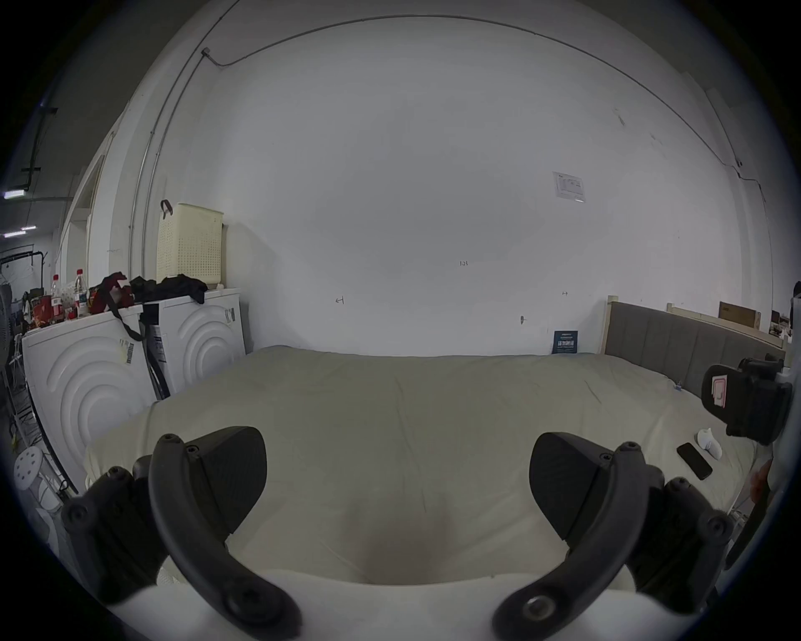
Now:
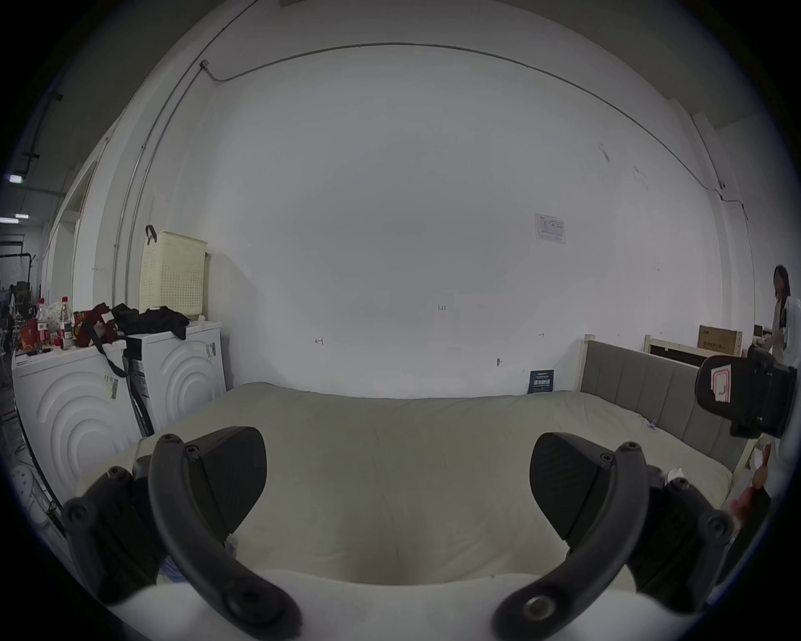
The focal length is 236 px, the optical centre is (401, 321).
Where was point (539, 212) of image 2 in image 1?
[557, 170]
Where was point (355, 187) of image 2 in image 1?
[371, 148]
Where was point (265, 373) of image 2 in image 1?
[285, 337]
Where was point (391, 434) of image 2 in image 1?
[414, 386]
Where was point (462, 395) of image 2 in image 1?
[485, 354]
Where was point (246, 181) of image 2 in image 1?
[260, 151]
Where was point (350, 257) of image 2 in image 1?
[369, 215]
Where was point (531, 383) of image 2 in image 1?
[555, 344]
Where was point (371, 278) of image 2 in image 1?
[391, 234]
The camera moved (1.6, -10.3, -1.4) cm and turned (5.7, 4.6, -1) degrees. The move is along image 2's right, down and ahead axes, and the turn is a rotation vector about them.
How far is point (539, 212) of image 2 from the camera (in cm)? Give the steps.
Match in image 1: (557, 170)
Lens distortion: too large to triangulate
Estimated depth ≈ 116.4 cm
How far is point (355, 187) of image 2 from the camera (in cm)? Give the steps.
Match in image 1: (371, 148)
Lens distortion: too large to triangulate
Estimated depth ≈ 115.3 cm
